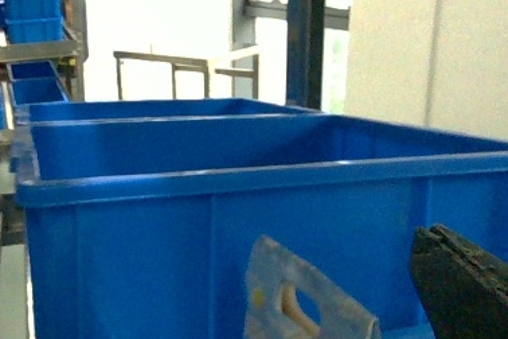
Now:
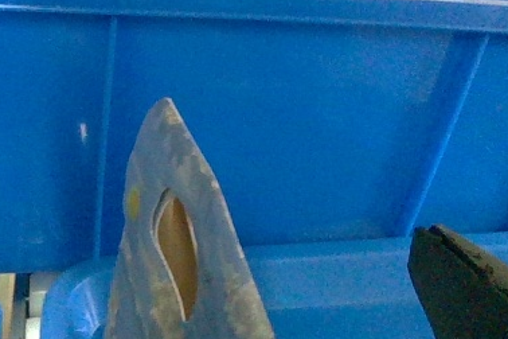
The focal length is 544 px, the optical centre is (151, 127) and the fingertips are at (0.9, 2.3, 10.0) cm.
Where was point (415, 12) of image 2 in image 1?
[385, 169]
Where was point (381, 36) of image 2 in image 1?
[366, 187]
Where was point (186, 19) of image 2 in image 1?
[252, 191]
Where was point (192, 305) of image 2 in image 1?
[318, 327]
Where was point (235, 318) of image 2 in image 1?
[347, 313]
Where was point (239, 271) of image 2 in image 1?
[341, 295]
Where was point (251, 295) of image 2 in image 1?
[352, 301]
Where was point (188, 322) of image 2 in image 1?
[317, 336]
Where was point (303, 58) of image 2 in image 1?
[321, 208]
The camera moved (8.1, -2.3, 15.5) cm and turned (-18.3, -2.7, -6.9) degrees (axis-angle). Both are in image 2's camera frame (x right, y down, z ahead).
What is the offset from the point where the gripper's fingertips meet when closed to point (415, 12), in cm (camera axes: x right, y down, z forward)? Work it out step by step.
Match in image 1: (385, 169)
Lens distortion: small, but there's too little parallax to triangulate reliably
Estimated depth ≈ 26.7 cm
Right of the camera ≈ 13.1 cm
Down from the camera ≈ -5.7 cm
From the fingertips = (right, down, depth) − fingertips = (13.1, -5.7, 26.7) − (0.9, 2.3, 10.0) = (12.2, -8.0, 16.7) cm
Is that point where the fingertips would close? no
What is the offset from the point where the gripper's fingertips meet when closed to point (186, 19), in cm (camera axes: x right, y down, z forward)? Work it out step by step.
Match in image 1: (252, 191)
Lens distortion: small
With the camera's turn undone = (252, 191) rotated by (18.3, 2.7, 6.9) degrees = (282, 29)
Parallax in x = 282 − 186 = 96 px
Pixels from centre = 282 − 151 = 131 px
Depth = (focal length × move right − pixels from centre × move ahead) / parallax = (544 × 8.1 − 131 × 15.5) / 96 = (4406.4 − 2030.5) / 96 = 2375.9 / 96 = 24.7 cm
Right of the camera = (x − centre x) × depth / focal length = (186 − 151) × 24.7 / 544 = 1.6 cm
Down from the camera = (y − centre y) × depth / focal length = (19 − 127) × 24.7 / 544 = -4.9 cm
From the fingertips = (right, down, depth) − fingertips = (1.6, -4.9, 24.7) − (0.9, 2.3, 10.0) = (0.7, -7.2, 14.7) cm
Is that point where the fingertips would close? no
